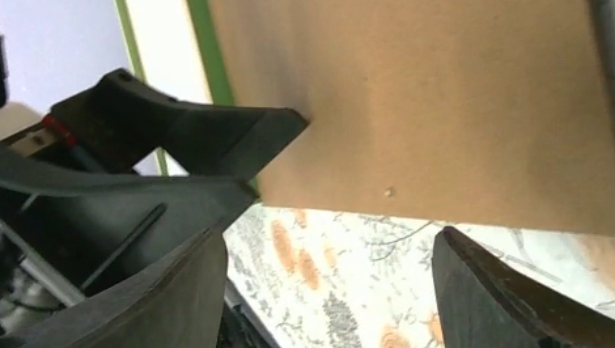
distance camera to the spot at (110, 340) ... 77 millimeters
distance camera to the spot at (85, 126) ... 302 millimeters
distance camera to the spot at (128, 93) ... 319 millimeters
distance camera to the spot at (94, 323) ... 84 millimeters
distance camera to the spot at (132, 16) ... 701 millimeters
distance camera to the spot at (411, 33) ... 202 millimeters
